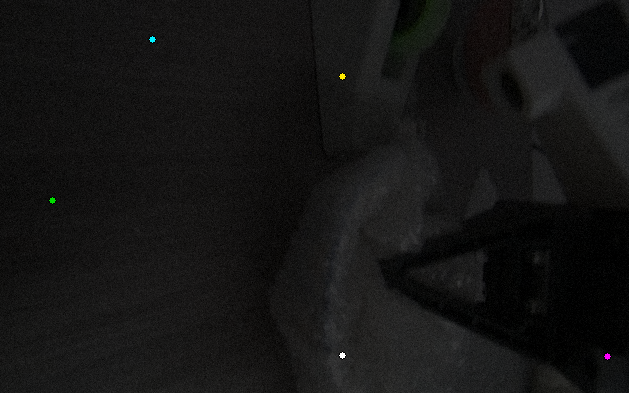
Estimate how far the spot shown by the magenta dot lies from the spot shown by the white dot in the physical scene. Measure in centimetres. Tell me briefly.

Best guess: 9.2 centimetres.

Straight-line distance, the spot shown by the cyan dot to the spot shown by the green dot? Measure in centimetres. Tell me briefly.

7.3 centimetres

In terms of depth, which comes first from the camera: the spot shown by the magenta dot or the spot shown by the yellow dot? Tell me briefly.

The spot shown by the magenta dot is closer to the camera.

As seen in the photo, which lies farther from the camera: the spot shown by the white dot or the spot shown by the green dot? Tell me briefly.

I'd go with the spot shown by the white dot.

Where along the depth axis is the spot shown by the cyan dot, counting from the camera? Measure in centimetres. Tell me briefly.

The camera is 14.2 centimetres from the spot shown by the cyan dot.

